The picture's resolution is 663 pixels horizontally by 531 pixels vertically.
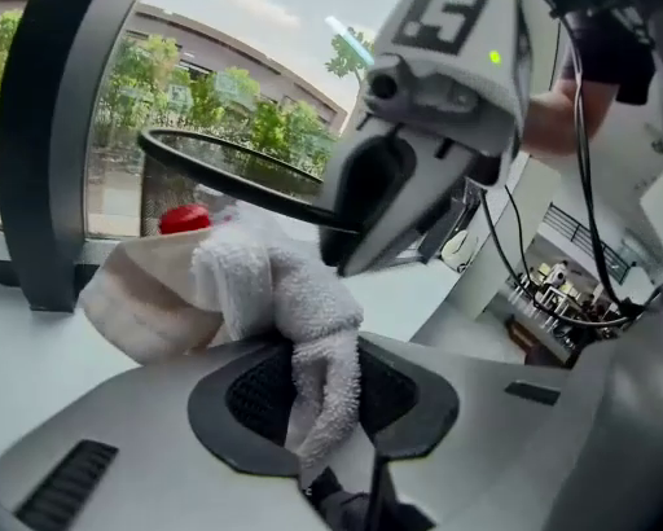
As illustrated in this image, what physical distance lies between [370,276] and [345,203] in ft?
1.811

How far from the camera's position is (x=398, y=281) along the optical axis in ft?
2.379

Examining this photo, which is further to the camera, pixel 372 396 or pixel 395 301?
pixel 395 301

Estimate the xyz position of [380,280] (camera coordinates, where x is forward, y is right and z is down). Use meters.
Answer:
(0.664, 0.165, 0.052)

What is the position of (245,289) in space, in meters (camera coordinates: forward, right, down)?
(0.094, -0.043, 0.013)

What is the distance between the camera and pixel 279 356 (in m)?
0.088

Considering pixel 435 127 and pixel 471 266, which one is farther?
pixel 471 266

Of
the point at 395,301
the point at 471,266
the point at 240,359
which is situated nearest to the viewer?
the point at 240,359

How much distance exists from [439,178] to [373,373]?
97 millimetres

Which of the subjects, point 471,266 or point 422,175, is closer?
point 422,175

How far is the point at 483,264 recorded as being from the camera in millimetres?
1474

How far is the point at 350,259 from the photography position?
0.112m

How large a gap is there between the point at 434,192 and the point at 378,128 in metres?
0.056

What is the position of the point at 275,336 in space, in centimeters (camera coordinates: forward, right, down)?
(10.0, -2.9, 3.8)

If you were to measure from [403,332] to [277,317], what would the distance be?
0.480 metres

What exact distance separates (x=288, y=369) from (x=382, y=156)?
0.137 meters

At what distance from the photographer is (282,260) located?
0.100m

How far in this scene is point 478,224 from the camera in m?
1.458

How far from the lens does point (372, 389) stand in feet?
0.286

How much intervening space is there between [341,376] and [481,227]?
1.897 meters

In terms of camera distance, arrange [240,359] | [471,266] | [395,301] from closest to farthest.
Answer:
[240,359], [395,301], [471,266]

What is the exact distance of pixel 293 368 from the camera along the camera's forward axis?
3.83 inches

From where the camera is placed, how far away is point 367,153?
113 millimetres
